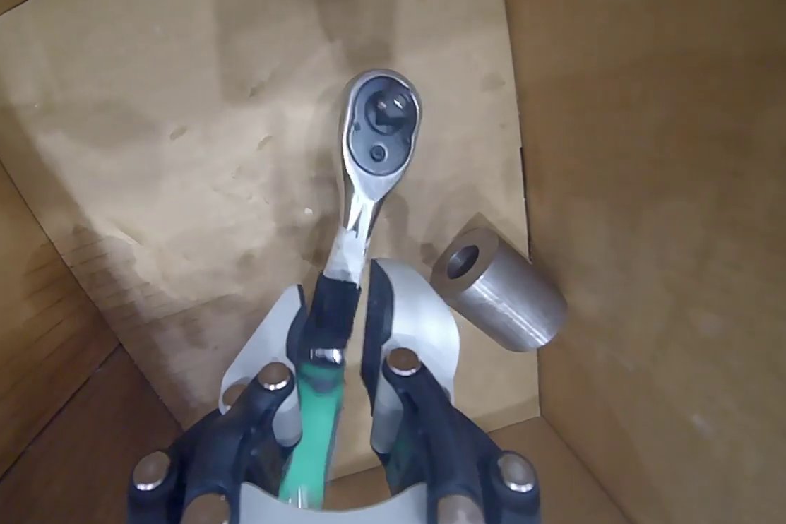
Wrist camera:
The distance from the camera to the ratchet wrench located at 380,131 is 12.3 cm.
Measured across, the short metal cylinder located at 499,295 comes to 4.1 cm.
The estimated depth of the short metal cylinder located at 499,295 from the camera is 14.9 cm.
